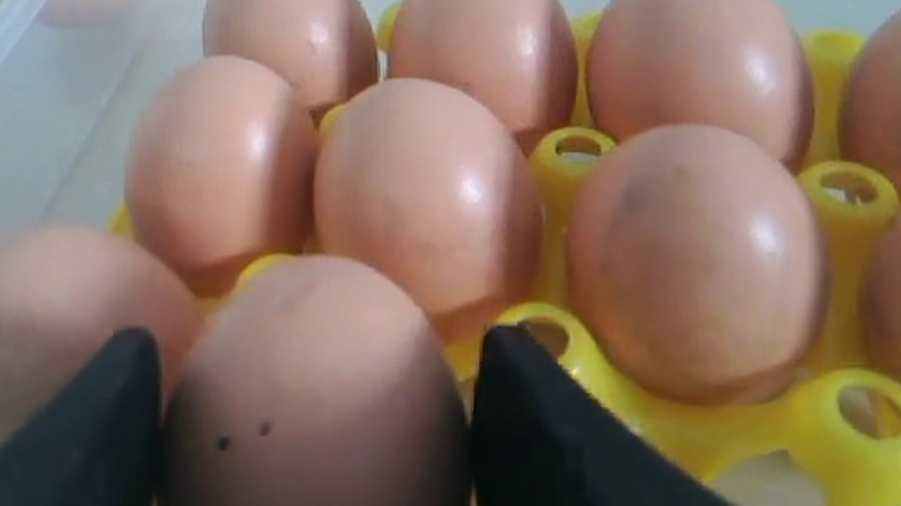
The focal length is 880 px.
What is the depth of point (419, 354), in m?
0.111
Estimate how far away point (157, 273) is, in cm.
14.2
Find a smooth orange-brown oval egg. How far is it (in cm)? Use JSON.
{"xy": [481, 29], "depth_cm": 18.4}
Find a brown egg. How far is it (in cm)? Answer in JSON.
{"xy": [318, 483], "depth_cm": 9.8}
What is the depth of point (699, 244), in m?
0.133
